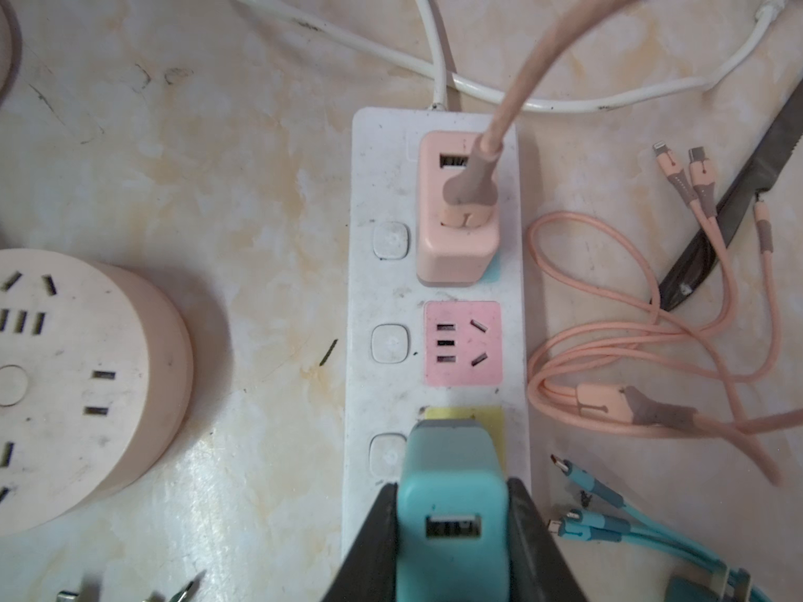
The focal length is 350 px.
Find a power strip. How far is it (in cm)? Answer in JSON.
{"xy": [475, 372], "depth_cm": 15.2}
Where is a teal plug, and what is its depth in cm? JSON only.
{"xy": [451, 492], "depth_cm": 8.1}
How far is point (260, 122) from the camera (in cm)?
18.6
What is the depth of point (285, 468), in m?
0.165
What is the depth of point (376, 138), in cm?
16.0
